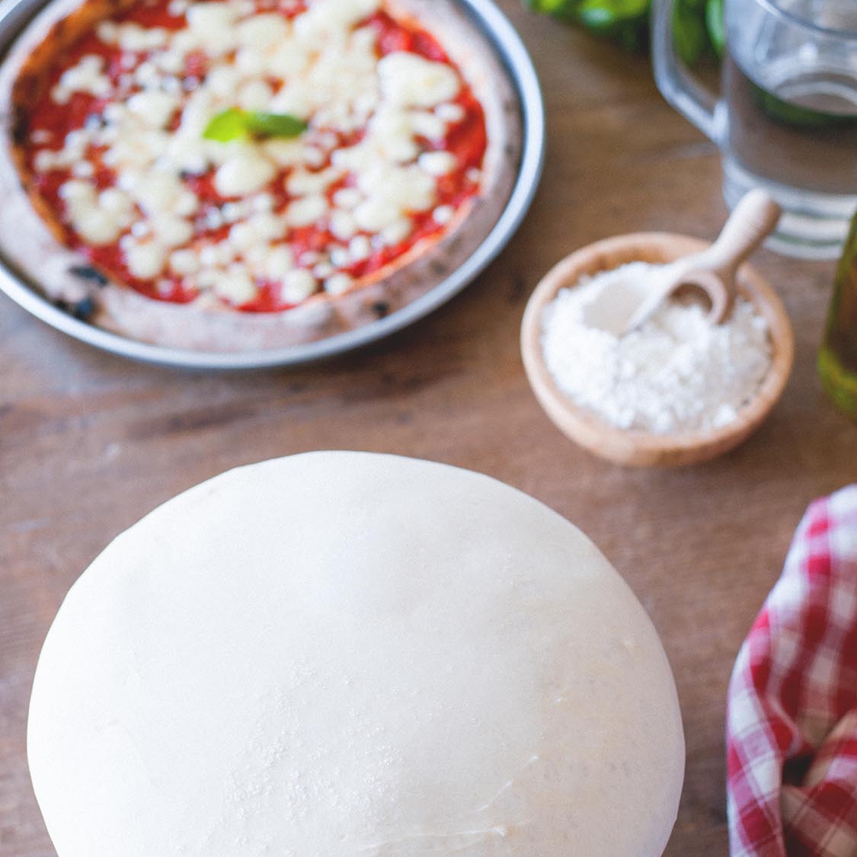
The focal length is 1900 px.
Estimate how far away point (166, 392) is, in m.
0.906
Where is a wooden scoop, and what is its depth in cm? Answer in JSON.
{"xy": [716, 260], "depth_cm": 84.1}
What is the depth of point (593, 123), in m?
0.991
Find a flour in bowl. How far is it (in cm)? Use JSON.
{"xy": [653, 355], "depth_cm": 84.8}
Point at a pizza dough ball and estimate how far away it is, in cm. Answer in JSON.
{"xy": [354, 743], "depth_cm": 67.4}
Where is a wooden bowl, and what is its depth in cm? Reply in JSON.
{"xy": [639, 439], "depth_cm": 83.2}
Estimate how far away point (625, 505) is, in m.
0.875
